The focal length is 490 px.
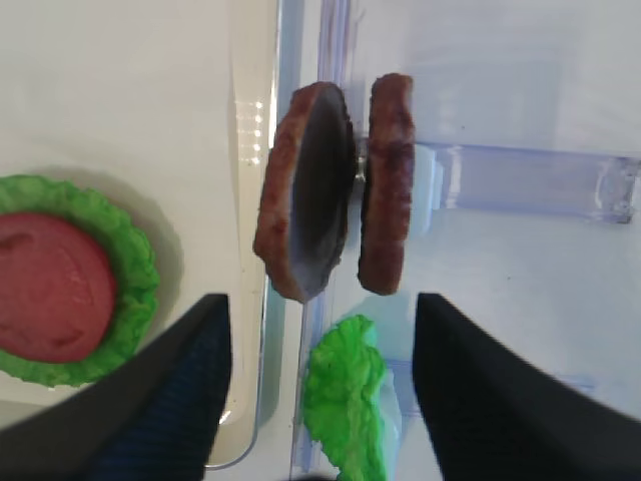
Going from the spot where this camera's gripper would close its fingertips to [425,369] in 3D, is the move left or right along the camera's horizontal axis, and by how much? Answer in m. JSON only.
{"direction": "right", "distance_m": 0.023}

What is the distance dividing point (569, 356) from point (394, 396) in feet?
0.340

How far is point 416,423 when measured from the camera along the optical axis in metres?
0.293

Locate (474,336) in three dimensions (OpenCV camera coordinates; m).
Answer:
(0.029, 0.022, 0.095)

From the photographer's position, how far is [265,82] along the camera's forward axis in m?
0.252

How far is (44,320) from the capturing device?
10.02 inches

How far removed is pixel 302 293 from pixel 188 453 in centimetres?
10.5

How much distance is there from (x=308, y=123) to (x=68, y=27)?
158 millimetres

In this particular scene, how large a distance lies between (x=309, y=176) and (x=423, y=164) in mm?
59

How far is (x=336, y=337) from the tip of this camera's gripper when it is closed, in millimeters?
151

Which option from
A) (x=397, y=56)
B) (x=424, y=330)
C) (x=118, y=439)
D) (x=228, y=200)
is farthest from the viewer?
(x=228, y=200)

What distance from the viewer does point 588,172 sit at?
25.2 centimetres

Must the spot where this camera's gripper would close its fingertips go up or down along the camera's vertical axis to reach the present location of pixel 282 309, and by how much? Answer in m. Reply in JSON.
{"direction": "down", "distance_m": 0.023}

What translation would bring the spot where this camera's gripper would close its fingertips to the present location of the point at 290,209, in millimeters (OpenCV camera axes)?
(-11, -30, 47)

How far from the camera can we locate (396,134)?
0.165m

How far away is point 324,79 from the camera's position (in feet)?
0.823

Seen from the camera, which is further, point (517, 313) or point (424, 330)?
point (517, 313)

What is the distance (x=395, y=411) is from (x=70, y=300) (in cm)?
17.3

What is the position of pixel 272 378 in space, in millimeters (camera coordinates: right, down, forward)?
(-30, 90, 289)

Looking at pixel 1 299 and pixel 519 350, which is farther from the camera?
pixel 519 350

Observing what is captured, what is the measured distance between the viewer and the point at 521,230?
0.262m

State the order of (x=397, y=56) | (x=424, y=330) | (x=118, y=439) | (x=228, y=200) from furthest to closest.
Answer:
(x=228, y=200) > (x=397, y=56) > (x=424, y=330) > (x=118, y=439)

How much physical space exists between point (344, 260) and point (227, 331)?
6.27 inches

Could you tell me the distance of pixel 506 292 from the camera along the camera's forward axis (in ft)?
0.887

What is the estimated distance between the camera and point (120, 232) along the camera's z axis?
25.1 cm

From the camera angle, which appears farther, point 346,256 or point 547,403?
point 346,256

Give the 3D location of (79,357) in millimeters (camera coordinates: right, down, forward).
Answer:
(-128, 69, 258)
